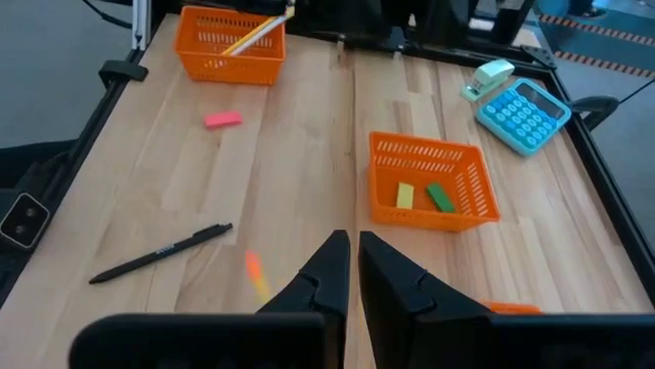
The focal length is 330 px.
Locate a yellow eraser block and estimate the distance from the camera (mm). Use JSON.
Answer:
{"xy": [405, 195], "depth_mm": 443}

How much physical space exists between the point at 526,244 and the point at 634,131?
2.46 metres

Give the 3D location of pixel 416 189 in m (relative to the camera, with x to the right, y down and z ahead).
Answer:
(0.124, 0.002, 0.456)

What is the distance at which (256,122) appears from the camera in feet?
1.55

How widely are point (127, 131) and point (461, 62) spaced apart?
1.910ft

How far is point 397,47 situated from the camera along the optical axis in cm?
60.5

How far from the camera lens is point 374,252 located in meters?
0.09

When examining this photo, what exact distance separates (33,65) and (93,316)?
5.429 feet

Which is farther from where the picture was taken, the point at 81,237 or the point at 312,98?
the point at 312,98

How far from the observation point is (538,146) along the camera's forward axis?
516mm

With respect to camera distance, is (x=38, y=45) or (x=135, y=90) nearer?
(x=135, y=90)

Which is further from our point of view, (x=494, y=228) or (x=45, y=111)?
(x=45, y=111)

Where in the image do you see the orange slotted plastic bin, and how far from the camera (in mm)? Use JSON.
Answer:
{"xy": [430, 190], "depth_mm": 451}

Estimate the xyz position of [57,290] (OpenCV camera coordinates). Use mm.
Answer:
(-254, 98, 314)

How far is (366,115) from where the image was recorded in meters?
0.52

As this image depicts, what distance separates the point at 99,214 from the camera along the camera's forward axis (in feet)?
1.19

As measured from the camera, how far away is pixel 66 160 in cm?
38.8

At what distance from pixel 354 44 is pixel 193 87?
0.975ft

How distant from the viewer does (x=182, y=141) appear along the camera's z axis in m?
0.43
